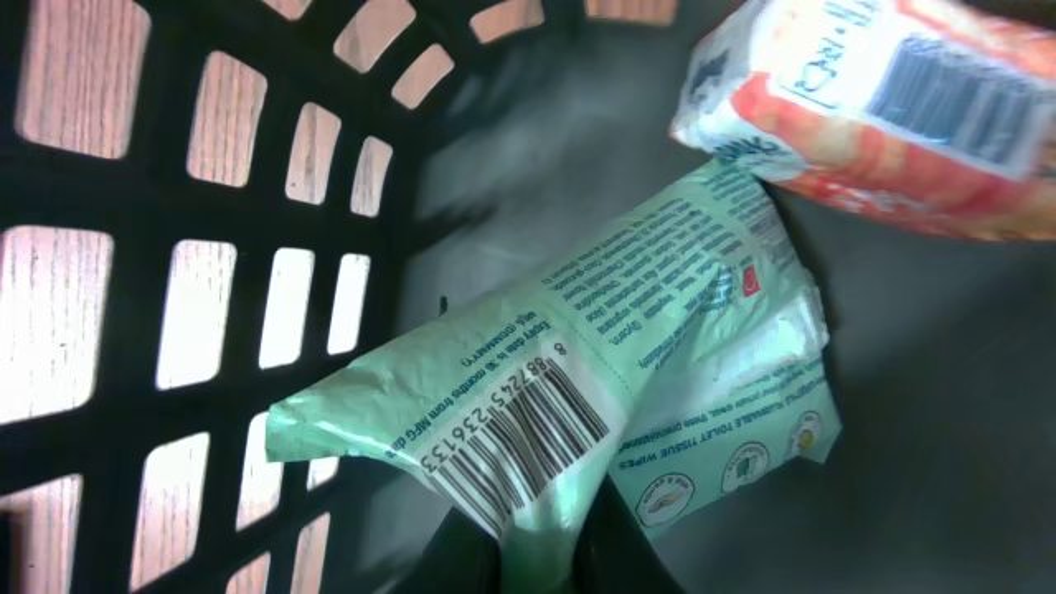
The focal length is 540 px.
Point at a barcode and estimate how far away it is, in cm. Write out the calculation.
Location: (540, 428)
Opposite edges: (455, 500), (577, 386)
Size in the image = √((577 − 455)² + (500 − 386)²) = 167 px
Physical size ≈ 2.2 cm
Distance = focal length × physical size / size in the image = 540 × 2.2 / 167 = 7.1 cm
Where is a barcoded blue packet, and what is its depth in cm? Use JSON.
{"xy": [492, 403], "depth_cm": 7.1}
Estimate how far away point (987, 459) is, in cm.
13.7
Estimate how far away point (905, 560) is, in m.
0.141
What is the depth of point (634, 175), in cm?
14.6
